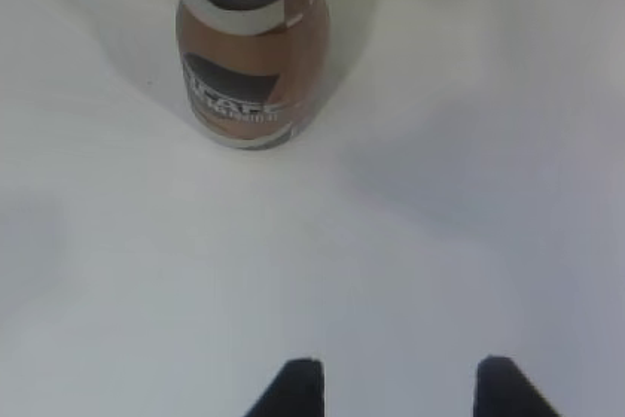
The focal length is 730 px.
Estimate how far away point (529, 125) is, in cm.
37.4
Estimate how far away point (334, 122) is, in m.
0.355
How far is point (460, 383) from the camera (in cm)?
34.0
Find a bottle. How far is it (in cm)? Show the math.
Pixel: (252, 15)
Edge pixels: (177, 17), (328, 17)
Size in the image = 328 - 177 = 151 px
Real size ≈ 5.3 cm
Depth = focal length × real size / size in the image = 730 × 5.3 / 151 = 25.6 cm
